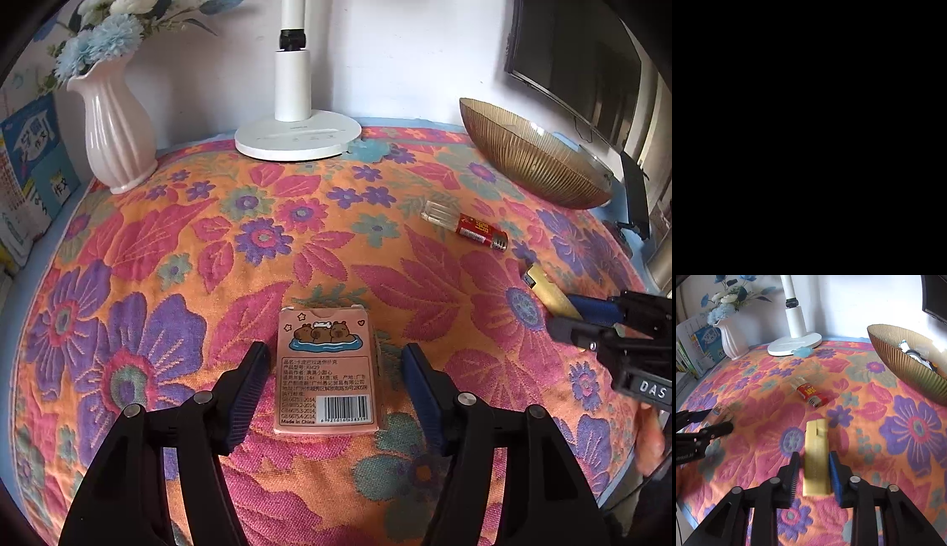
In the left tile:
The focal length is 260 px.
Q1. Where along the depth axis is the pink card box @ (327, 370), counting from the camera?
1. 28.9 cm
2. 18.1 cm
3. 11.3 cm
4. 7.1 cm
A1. 3

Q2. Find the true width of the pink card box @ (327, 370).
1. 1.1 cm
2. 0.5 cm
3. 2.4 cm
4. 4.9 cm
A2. 4

